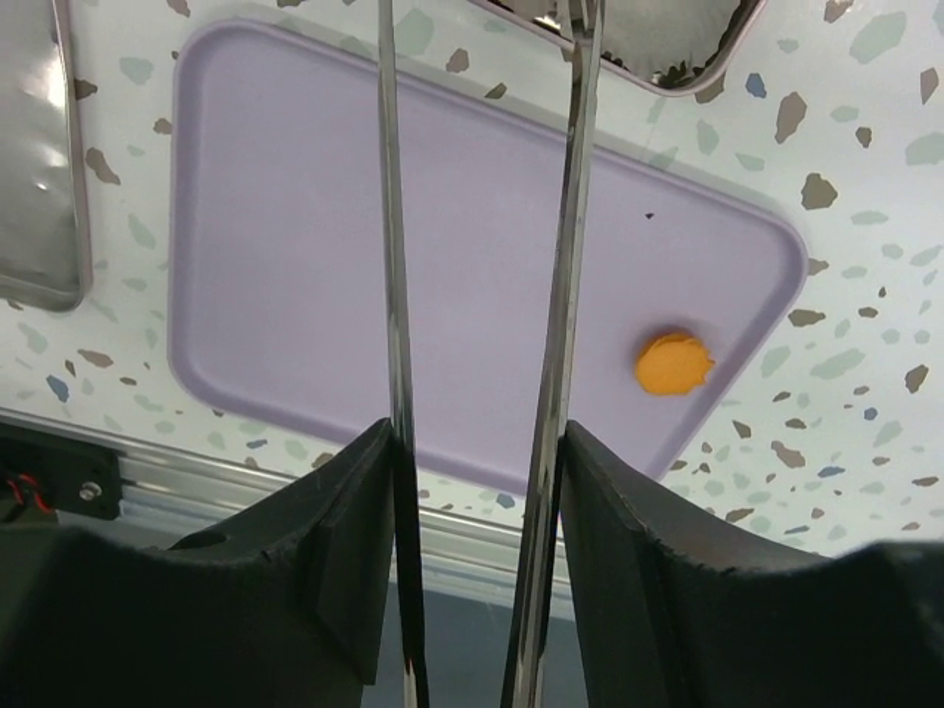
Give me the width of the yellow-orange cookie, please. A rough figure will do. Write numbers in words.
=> four centimetres
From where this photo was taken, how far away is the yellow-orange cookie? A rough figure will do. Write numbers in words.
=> thirty-one centimetres
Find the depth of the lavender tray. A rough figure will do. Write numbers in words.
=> thirty-one centimetres
